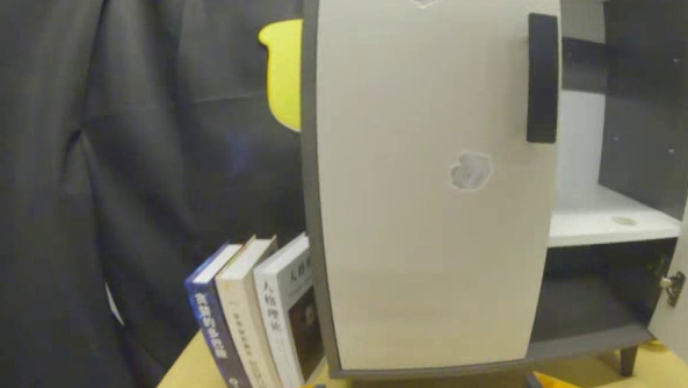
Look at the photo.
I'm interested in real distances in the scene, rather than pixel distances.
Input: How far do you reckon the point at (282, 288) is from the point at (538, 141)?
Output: 40.5 centimetres
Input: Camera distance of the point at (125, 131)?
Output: 84.4 centimetres
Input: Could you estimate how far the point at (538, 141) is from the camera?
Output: 32.6 centimetres
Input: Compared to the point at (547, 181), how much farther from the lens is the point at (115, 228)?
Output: 50.3 centimetres
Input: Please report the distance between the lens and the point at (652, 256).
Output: 45.5 centimetres
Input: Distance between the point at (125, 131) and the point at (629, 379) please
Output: 128.7 centimetres
